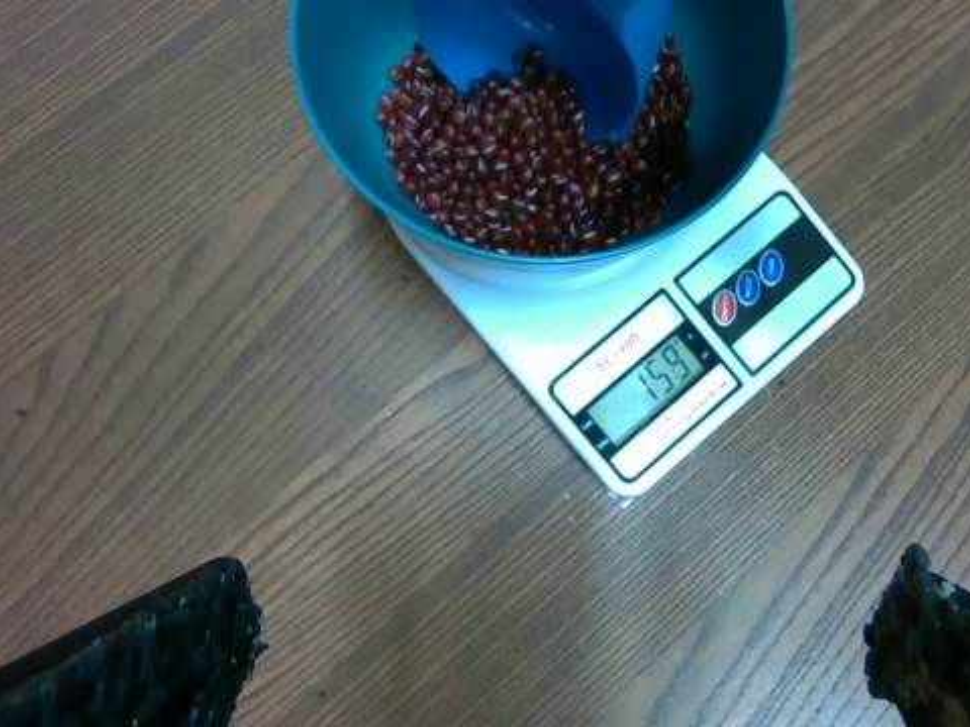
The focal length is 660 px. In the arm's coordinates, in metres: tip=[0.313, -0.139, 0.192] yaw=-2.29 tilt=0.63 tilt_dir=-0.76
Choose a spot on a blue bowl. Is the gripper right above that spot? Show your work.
Blue bowl: at (348, 33)
Where the gripper would land: (561, 520)
Offset right in the image ≈ -0.082 m
Offset up in the image ≈ 0.180 m
Image right, in the arm's axes = (cos(yaw), sin(yaw)) = (cos(-2.29), sin(-2.29)) = (-0.659, -0.752)
Image up, in the arm's axes = (-sin(yaw), cos(yaw)) = (0.752, -0.659)
Move = offset right × image right + offset up × image up = -0.082 × (-0.659, -0.752) + 0.180 × (0.752, -0.659) = (0.189, -0.057) m
Goal = tip + move = (0.313, -0.139) + (0.189, -0.057) = (0.502, -0.196) m
Distance to move = √(0.189² + (-0.057)²) = 0.197 m
Lined up (within 0.02 m)? 0.197 ≥ 0.02, so no
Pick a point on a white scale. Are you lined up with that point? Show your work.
White scale: at (641, 340)
Where the gripper would land: (561, 520)
Offset right in the image ≈ 0.033 m
Offset up in the image ≈ 0.078 m
Image right, in the arm's axes = (cos(yaw), sin(yaw)) = (cos(-2.29), sin(-2.29)) = (-0.659, -0.752)
Image up, in the arm's axes = (-sin(yaw), cos(yaw)) = (0.752, -0.659)
Move = offset right × image right + offset up × image up = 0.033 × (-0.659, -0.752) + 0.078 × (0.752, -0.659) = (0.037, -0.076) m
Goal = tip + move = (0.313, -0.139) + (0.037, -0.076) = (0.350, -0.215) m
Distance to move = √(0.037² + (-0.076)²) = 0.085 m
Lined up (within 0.02 m)? 0.085 ≥ 0.02, so no
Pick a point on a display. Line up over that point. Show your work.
Display: at (659, 380)
Where the gripper would land: (561, 520)
Offset right in the image ≈ 0.042 m
Offset up in the image ≈ 0.060 m
Image right, in the arm's axes = (cos(yaw), sin(yaw)) = (cos(-2.29), sin(-2.29)) = (-0.659, -0.752)
Image up, in the arm's axes = (-sin(yaw), cos(yaw)) = (0.752, -0.659)
Move = offset right × image right + offset up × image up = 0.042 × (-0.659, -0.752) + 0.060 × (0.752, -0.659) = (0.017, -0.071) m
Goal = tip + move = (0.313, -0.139) + (0.017, -0.071) = (0.330, -0.210) m
Distance to move = √(0.017² + (-0.071)²) = 0.073 m
Already lined up (within 0.02 m)? 0.073 ≥ 0.02, so no
